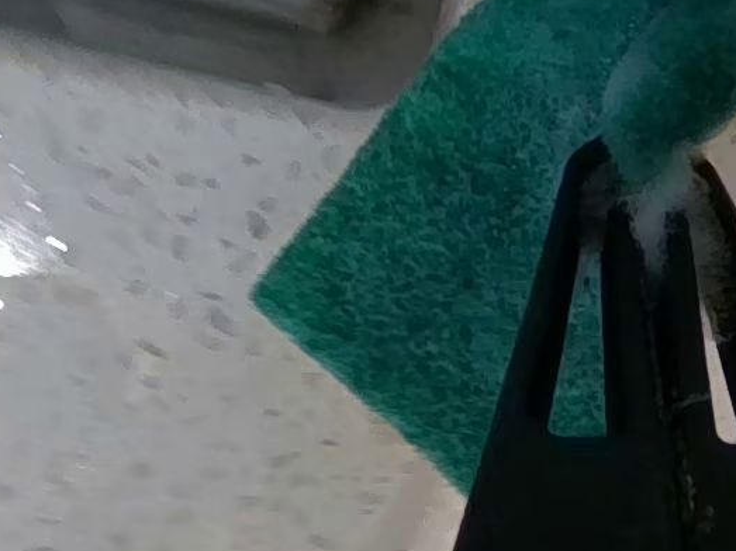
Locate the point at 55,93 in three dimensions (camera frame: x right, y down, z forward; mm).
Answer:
(-46, -28, 147)

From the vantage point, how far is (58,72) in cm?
14.7

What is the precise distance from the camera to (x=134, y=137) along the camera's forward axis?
0.488 ft

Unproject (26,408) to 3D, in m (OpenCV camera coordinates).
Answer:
(-0.050, 0.020, 0.152)

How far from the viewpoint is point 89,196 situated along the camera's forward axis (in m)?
0.149

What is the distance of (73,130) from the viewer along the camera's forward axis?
14.8 cm

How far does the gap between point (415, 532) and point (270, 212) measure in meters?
0.059

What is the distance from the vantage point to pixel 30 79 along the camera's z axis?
0.481ft

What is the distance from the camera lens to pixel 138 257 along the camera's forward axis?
150 mm

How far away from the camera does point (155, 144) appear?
5.85 inches

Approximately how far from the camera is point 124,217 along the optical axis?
0.149 metres

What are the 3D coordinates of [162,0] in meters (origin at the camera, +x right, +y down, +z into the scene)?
(-0.030, -0.042, 0.143)

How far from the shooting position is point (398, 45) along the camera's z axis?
144mm
